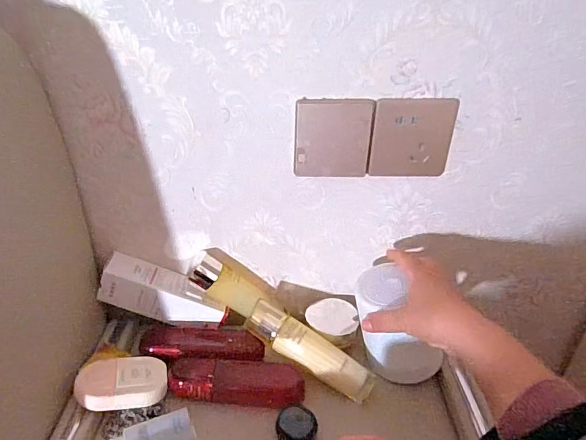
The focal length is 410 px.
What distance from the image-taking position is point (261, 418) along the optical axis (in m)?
0.48

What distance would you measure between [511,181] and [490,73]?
5.37 inches

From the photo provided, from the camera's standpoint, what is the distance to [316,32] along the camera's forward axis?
426mm

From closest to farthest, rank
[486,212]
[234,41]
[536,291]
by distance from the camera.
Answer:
1. [234,41]
2. [486,212]
3. [536,291]

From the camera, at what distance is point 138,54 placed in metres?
0.43

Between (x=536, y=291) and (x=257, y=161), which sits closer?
(x=257, y=161)

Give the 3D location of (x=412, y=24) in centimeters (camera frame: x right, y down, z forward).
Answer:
(11.8, -19.5, 42.6)

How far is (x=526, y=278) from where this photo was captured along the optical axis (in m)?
0.59

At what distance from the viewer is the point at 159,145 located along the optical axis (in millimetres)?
489

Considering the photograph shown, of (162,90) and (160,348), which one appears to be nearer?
(162,90)

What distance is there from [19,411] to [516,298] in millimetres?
630

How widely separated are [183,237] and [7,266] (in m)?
0.21

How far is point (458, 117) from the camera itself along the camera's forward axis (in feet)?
1.55

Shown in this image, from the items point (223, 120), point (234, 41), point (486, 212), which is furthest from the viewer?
point (486, 212)

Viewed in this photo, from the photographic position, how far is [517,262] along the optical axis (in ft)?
1.90

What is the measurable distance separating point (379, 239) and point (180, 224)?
266 mm

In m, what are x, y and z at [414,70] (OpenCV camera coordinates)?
(0.126, -0.156, 0.448)

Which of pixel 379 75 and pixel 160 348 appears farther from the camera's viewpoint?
pixel 160 348

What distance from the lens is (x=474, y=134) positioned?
19.08 inches

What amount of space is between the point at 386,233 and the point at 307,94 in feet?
0.69

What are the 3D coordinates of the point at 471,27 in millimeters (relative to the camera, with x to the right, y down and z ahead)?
(175, -190, 427)

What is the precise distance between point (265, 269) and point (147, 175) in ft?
0.68

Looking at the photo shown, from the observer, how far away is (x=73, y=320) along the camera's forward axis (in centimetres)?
50.5
